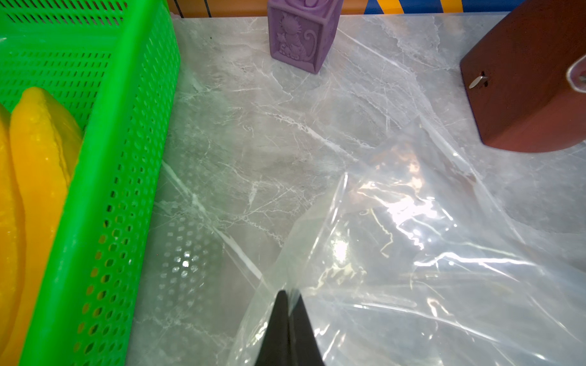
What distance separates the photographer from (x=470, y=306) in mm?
167

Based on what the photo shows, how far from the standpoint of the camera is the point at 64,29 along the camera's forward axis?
0.214 meters

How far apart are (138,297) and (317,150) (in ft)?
0.596

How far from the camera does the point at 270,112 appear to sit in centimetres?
21.2

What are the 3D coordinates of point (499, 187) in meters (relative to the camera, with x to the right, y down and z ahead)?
(0.188, 0.004, 0.197)

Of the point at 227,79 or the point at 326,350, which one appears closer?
the point at 326,350

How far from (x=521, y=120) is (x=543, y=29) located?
0.206ft

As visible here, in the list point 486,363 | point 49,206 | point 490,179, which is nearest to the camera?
point 49,206

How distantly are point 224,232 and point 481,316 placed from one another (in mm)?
207

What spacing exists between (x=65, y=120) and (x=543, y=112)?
356 mm

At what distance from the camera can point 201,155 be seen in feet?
0.644

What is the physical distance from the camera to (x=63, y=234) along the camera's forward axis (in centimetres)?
8.5

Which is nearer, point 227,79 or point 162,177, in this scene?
point 162,177

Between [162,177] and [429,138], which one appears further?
[429,138]

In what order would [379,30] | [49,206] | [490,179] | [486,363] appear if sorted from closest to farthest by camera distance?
[49,206]
[486,363]
[490,179]
[379,30]

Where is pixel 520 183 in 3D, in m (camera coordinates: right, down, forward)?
(0.208, 0.001, 0.199)

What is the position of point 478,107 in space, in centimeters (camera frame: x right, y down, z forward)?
(18.3, -7.0, 21.2)

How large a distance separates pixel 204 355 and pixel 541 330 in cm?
24.7

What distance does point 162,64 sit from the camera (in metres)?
0.170

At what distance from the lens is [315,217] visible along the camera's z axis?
7.18 inches

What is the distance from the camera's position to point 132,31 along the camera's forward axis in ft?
0.396

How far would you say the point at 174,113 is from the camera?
0.683 feet

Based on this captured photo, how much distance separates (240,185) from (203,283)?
7.8 cm
